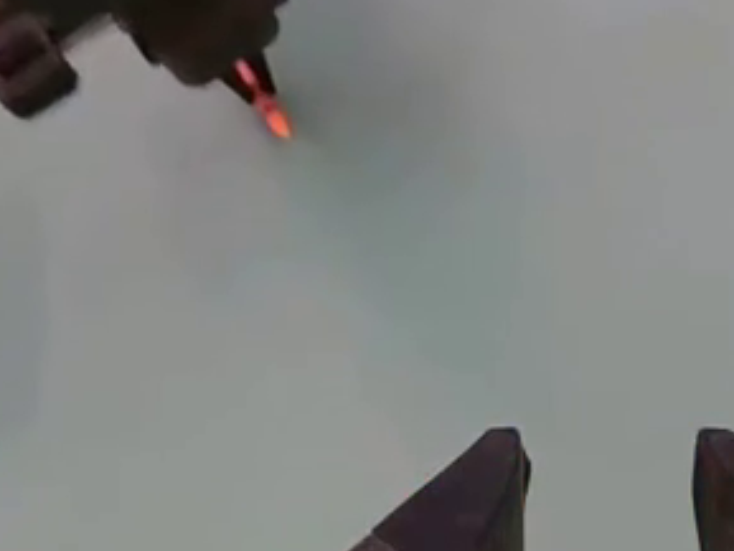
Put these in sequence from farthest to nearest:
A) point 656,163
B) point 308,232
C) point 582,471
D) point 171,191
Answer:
point 171,191 > point 308,232 > point 656,163 > point 582,471

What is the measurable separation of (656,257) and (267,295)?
180 mm

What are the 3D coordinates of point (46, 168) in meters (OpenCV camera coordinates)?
(-0.182, -0.061, 0.531)

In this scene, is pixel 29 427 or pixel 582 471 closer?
pixel 582 471

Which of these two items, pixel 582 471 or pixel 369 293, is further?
pixel 369 293

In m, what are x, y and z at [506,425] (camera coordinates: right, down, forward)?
(0.054, 0.057, 0.309)

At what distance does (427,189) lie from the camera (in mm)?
394

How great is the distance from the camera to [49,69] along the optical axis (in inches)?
15.25

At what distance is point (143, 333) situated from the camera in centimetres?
42.0

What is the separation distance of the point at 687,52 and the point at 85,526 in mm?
341

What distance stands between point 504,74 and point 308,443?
8.09 inches

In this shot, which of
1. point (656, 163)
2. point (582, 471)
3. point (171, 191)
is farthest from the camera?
point (171, 191)

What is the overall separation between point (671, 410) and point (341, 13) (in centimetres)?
31.9

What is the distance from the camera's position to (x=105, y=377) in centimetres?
41.5

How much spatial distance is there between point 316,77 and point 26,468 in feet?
0.803

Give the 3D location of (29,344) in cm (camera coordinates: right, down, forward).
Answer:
(-16.5, 3.6, 45.0)

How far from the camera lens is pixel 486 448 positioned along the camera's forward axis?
0.325 feet

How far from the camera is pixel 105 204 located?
0.490m

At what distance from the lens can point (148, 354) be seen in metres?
0.412

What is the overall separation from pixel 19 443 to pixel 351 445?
0.172 metres

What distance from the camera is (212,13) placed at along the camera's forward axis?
0.340 meters

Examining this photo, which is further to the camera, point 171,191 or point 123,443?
point 171,191

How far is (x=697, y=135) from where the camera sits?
1.132 feet
